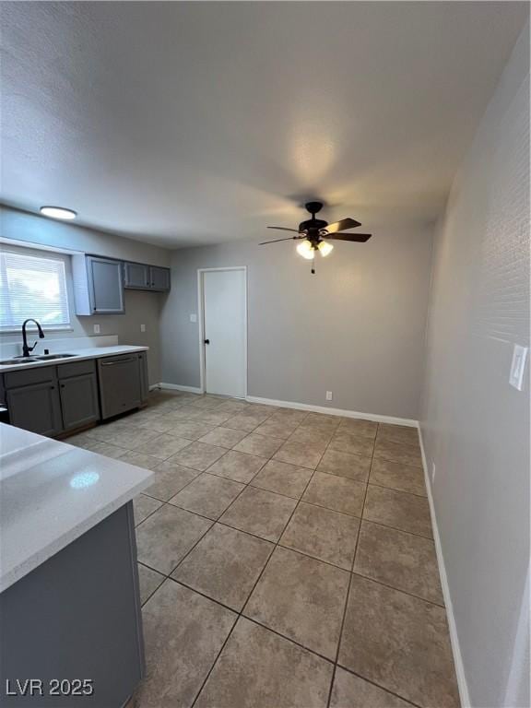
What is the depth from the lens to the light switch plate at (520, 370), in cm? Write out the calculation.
Edges: (522, 345), (515, 389)
True span across the view: about 13.6 cm
Apparent span = sqrt((522 - 515)^2 + (389 - 345)^2) = 45 px
Focal length: about 280 px
Depth = focal length * true span / apparent span = 280 * 13.6 / 45 = 84.6 cm
